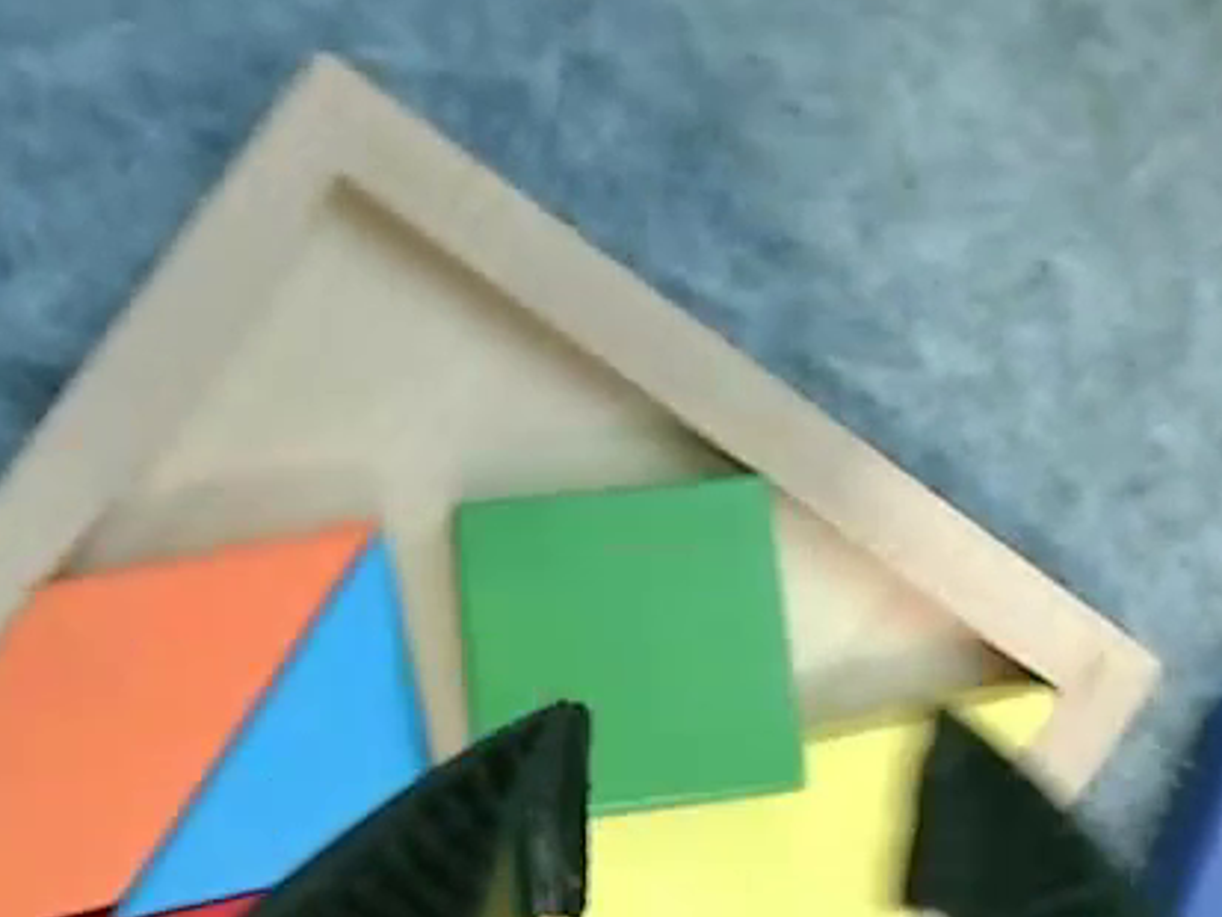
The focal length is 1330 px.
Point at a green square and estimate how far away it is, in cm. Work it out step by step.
Pixel: (628, 640)
Edge pixels: (612, 490), (643, 808)
Size in pixels = √((643 − 612)² + (808 − 490)²) = 320 px
True size ≈ 3.6 cm
Distance from the camera = focal length × true size / size in pixels = 1330 × 3.6 / 320 = 15.0 cm
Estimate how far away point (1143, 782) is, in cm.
17.3
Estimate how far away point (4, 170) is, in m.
0.144
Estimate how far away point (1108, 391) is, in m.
0.169
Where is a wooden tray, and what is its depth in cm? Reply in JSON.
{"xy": [119, 397], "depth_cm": 14.1}
